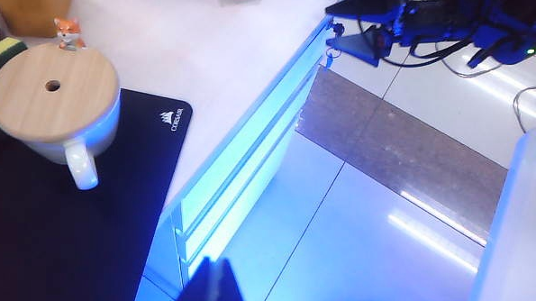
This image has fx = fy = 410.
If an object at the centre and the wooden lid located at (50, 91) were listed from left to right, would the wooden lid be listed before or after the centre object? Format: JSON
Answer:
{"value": "before"}
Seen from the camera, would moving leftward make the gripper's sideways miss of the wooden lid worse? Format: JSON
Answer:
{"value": "no"}
